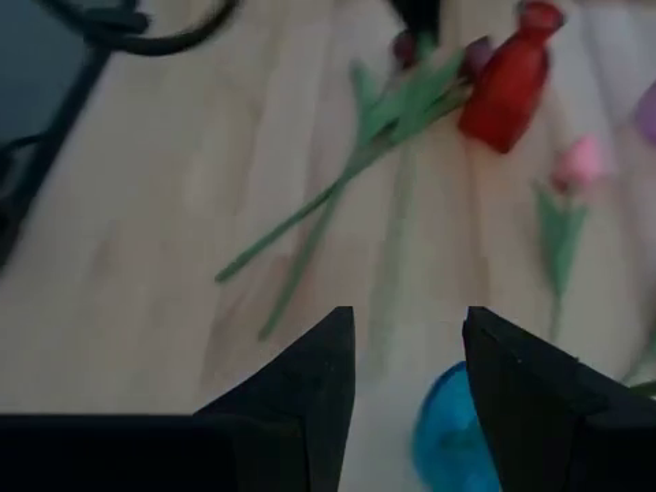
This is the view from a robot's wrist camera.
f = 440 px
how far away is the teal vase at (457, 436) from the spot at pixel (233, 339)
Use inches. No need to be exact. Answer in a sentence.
The straight-line distance between the spot at pixel (233, 339) and the teal vase at (457, 436) is 6 in.
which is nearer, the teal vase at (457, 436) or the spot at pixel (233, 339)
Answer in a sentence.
Of the teal vase at (457, 436) and the spot at pixel (233, 339), the lower depth value goes to the teal vase at (457, 436).
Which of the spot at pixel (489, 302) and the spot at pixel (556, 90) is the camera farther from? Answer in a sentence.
Out of the spot at pixel (489, 302) and the spot at pixel (556, 90), the one further from the camera is the spot at pixel (556, 90).
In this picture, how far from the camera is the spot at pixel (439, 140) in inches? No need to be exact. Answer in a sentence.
In camera coordinates, the spot at pixel (439, 140) has a depth of 15 in.
